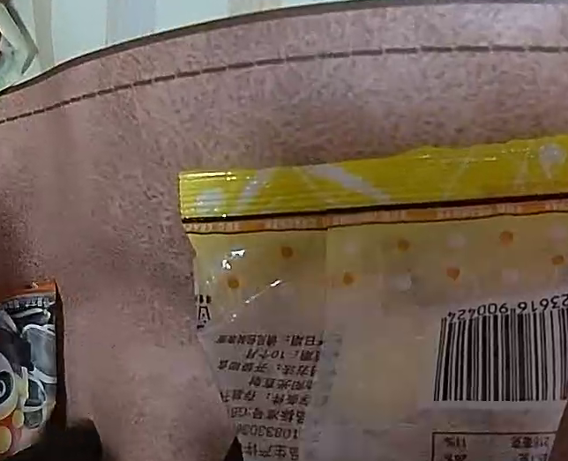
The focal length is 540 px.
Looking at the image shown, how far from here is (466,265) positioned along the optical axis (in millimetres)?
89

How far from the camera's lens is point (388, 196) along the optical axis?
95mm

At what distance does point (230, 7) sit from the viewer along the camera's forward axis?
121 millimetres

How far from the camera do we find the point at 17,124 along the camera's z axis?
0.161 m

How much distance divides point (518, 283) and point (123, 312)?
0.109 m

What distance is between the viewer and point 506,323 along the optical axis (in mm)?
84

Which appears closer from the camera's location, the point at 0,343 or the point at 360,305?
the point at 360,305

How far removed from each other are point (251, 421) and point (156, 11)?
0.100 m

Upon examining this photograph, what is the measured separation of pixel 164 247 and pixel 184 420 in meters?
0.049

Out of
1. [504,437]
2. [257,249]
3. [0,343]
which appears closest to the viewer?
[504,437]

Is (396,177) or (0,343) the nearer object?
(396,177)

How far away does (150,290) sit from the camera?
0.145m

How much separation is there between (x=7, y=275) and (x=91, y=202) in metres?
0.053

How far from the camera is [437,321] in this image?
8.9 centimetres

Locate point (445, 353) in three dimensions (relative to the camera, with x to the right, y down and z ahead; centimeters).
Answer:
(2.7, 2.1, 8.7)

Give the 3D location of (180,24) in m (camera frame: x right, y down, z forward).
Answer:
(-0.027, -0.051, 0.127)

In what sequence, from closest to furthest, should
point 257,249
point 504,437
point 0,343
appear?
point 504,437 → point 257,249 → point 0,343

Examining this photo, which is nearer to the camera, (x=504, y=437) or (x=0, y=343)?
(x=504, y=437)

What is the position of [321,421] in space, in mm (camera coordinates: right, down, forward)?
(6, 34, 93)

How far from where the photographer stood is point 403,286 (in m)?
0.093

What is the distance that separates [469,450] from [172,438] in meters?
0.096

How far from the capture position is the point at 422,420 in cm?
8.7
